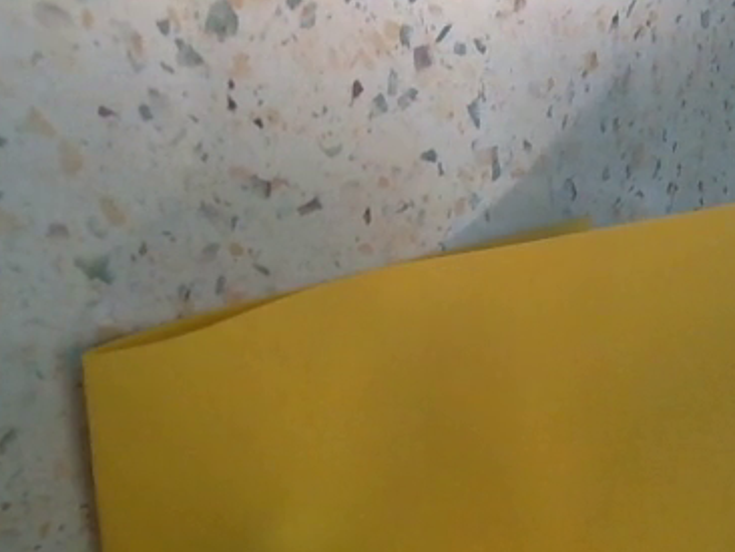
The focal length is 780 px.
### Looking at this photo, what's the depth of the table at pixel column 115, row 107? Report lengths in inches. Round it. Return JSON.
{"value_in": 3}

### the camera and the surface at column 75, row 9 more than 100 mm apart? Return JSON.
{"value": false}

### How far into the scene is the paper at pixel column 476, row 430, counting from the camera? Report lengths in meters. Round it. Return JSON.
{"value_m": 0.11}

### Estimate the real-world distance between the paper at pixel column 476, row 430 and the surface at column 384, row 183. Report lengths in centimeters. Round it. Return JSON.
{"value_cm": 4}

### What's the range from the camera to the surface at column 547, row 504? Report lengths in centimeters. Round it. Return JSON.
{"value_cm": 12}

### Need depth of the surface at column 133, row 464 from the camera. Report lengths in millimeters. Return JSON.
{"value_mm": 73}

